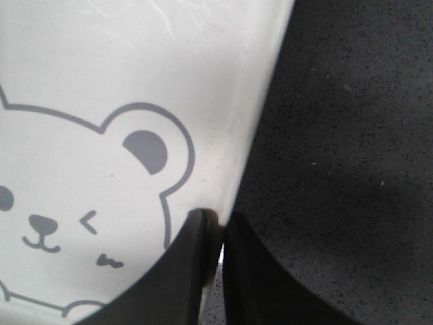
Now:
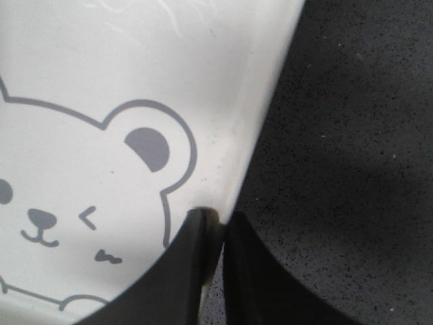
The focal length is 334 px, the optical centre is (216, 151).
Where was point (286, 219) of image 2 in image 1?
[279, 244]
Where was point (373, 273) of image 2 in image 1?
[365, 300]
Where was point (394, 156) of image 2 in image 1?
[382, 183]
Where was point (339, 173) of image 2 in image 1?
[330, 200]
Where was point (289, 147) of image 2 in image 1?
[281, 173]
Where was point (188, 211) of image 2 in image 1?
moved
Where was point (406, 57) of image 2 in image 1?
[391, 88]
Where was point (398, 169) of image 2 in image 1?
[387, 196]
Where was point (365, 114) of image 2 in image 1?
[353, 142]
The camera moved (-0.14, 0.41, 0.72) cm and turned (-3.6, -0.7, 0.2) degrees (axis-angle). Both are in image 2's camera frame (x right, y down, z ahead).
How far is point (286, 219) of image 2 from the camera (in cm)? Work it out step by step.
Match in image 1: (279, 244)
Lens distortion: small
Corrected for the turn = (279, 244) rotated by (3.6, 0.7, -0.2) degrees = (283, 222)
Disparity in x = 283 - 286 = -3 px, too small to triangulate
Depth by eye ≈ 24.8 cm
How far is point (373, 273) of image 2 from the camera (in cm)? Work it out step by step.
Match in image 1: (365, 300)
Lens distortion: small
Corrected for the turn = (365, 300) rotated by (3.6, 0.7, -0.2) degrees = (367, 276)
Disparity in x = 367 - 373 = -6 px, too small to triangulate
Depth by eye ≈ 23.9 cm
